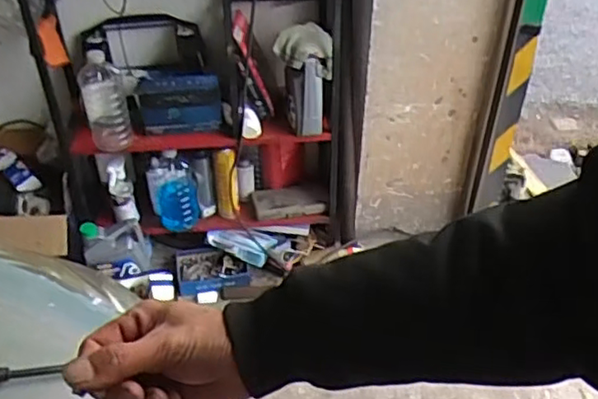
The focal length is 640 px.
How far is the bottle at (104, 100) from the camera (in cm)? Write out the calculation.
Endpoints: (91, 47), (118, 152)
Physical size ≈ 26.5 cm
Size in pixels = √((118 − 91)² + (152 − 47)²) = 108 px
Distance = focal length × physical size / size in pixels = 640 × 26.5 / 108 = 157.0 cm
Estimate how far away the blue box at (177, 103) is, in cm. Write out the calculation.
Endpoints: (134, 97), (221, 97)
Physical size ≈ 21.9 cm
Size in pixels = 221 − 134 = 87 px
Distance = focal length × physical size / size in pixels = 640 × 21.9 / 87 = 161.1 cm
